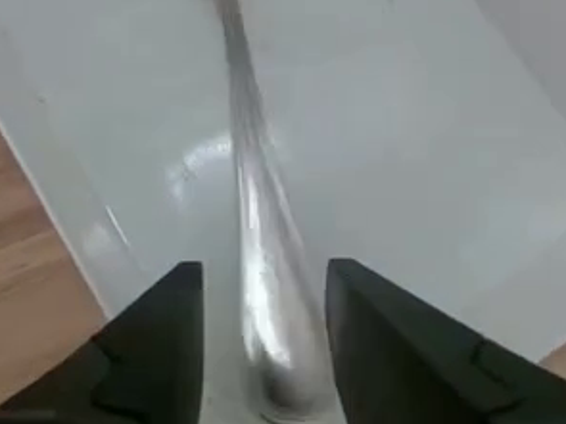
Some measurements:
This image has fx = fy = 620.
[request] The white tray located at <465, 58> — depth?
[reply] 0.187 meters
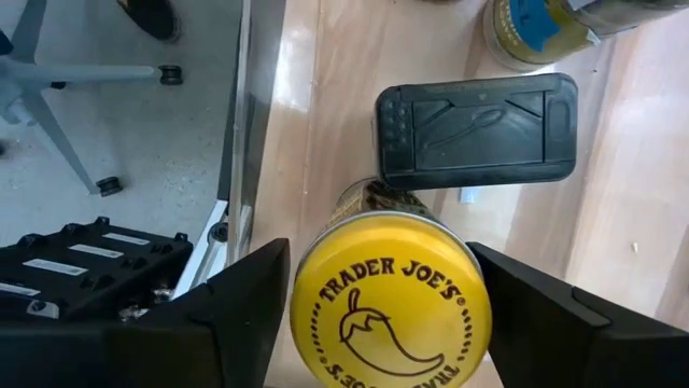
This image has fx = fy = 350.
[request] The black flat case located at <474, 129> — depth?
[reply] 0.100 meters
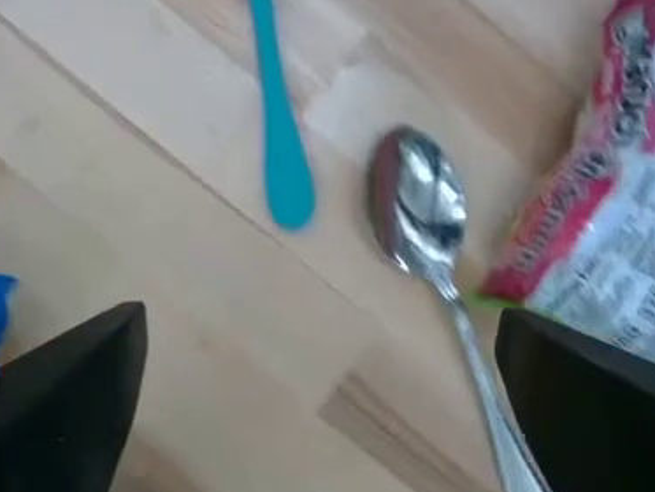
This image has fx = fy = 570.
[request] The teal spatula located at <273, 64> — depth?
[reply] 0.219 meters
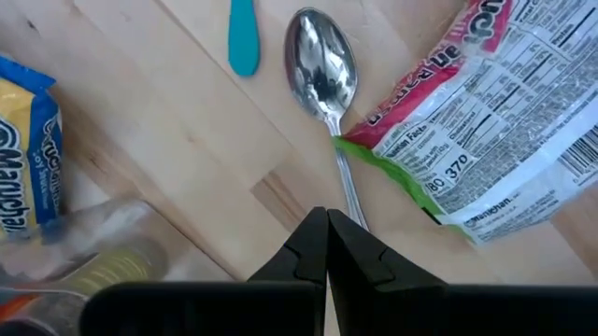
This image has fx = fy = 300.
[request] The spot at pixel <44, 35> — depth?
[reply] 0.200 meters
